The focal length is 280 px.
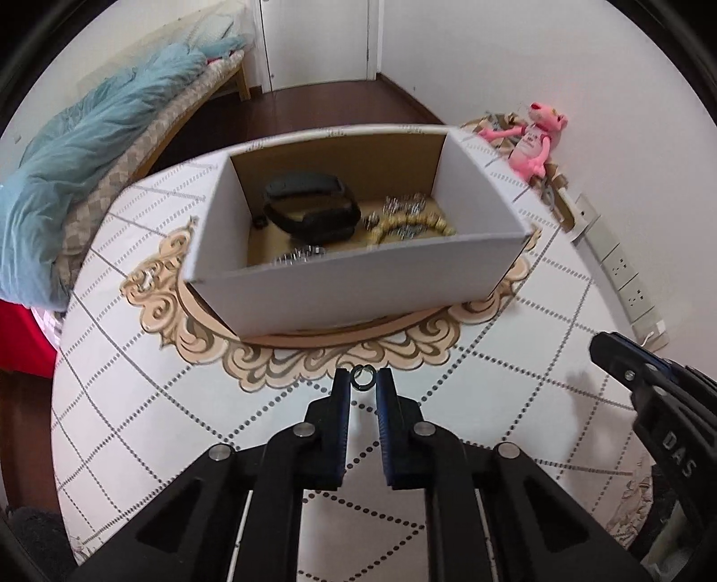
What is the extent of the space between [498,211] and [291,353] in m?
0.159

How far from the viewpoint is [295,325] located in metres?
0.167

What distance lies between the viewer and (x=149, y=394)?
0.490 ft

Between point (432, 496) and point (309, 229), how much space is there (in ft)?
0.614

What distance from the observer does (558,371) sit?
0.530 ft

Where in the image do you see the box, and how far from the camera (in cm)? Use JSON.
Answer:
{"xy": [359, 287], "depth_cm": 14.2}

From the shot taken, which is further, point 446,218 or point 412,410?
point 446,218

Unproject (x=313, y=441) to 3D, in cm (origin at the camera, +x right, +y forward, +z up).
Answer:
(-1.3, 6.9, -3.8)

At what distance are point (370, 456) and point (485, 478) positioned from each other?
0.312 feet

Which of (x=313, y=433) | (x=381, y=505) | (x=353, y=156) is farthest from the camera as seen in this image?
(x=353, y=156)

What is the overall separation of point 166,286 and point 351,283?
0.173m

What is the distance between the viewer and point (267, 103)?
1493 mm

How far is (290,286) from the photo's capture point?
129 mm

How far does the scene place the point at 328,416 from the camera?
8.3 centimetres

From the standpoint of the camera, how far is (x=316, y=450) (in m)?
0.069

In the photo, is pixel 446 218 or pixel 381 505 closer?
pixel 381 505

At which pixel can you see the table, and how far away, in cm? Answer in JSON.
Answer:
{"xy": [135, 403], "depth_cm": 14.4}

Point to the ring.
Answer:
(363, 377)

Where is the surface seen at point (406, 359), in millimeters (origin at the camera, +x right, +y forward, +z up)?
(28, 169, -35)

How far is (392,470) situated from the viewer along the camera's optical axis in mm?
63
